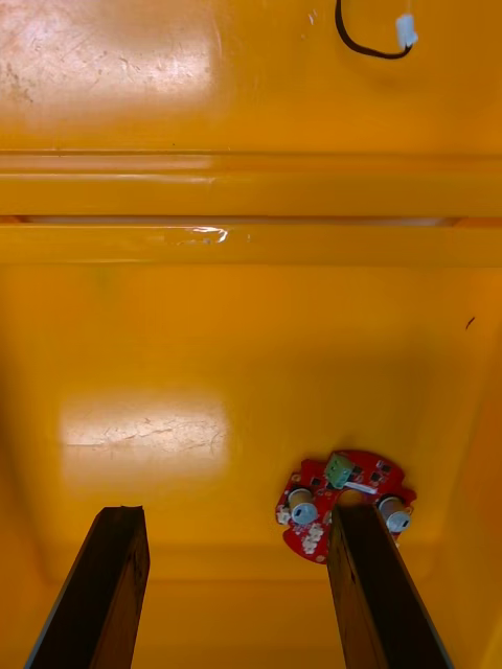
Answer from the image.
[request] Depth reading at the yellow bin at (157, 344), in cm? Round it.
[reply] 24
[request] Tell me the distance from the viewpoint to the spot at pixel (211, 285). I need it in cm. Round it.
[reply] 22
[request] Compute the depth of the spot at pixel (277, 398) in camera coordinates. I need it in cm. Round it.
[reply] 25
[request] Which of these is closer to the viewer: the spot at pixel (235, 289) or the spot at pixel (439, 589)?
[reply] spot at pixel (235, 289)
